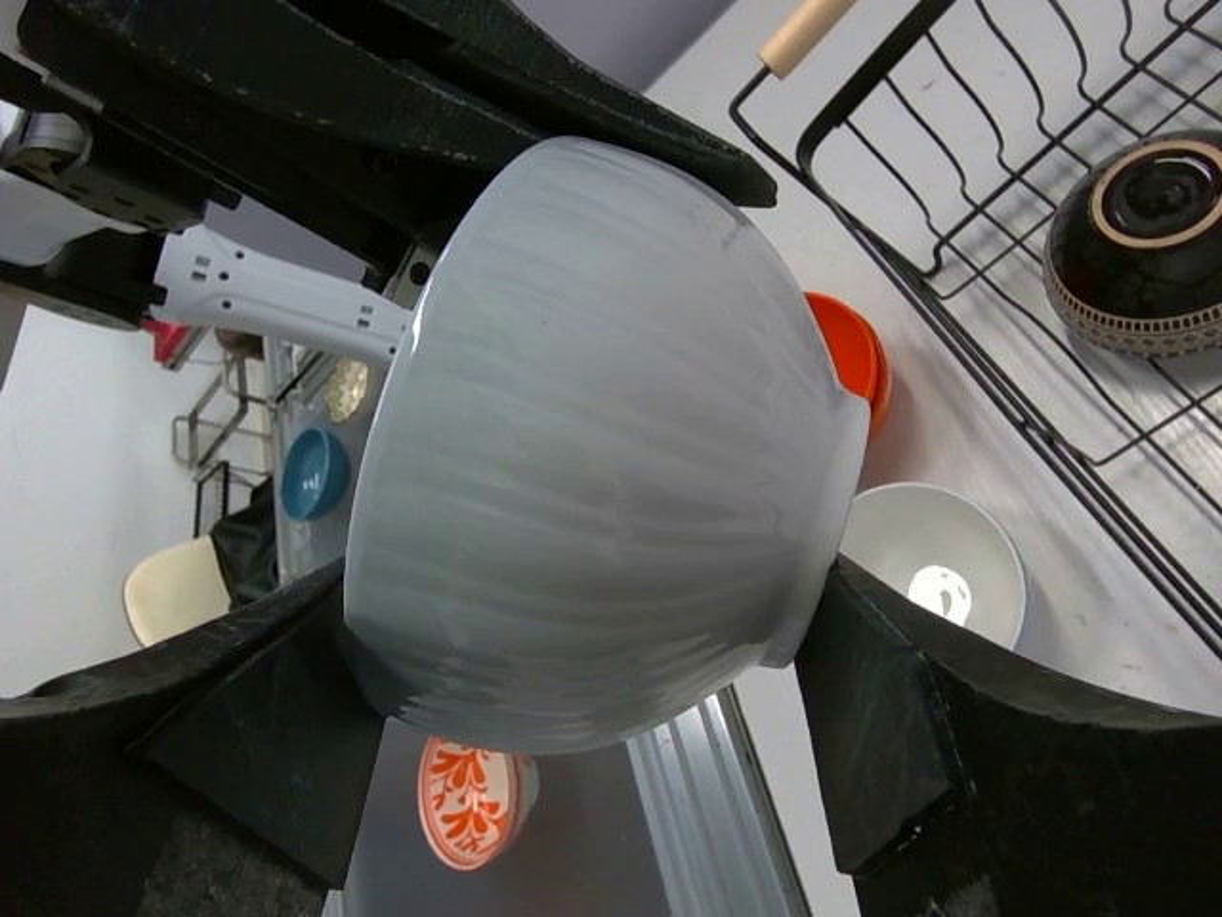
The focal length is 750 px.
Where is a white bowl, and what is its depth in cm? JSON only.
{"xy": [613, 463], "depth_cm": 10.1}
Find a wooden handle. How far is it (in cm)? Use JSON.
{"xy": [804, 29], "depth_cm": 34.7}
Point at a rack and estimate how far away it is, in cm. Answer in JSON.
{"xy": [951, 144], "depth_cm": 49.9}
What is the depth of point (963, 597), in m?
0.432
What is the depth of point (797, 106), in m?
0.593
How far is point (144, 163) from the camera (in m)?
0.242
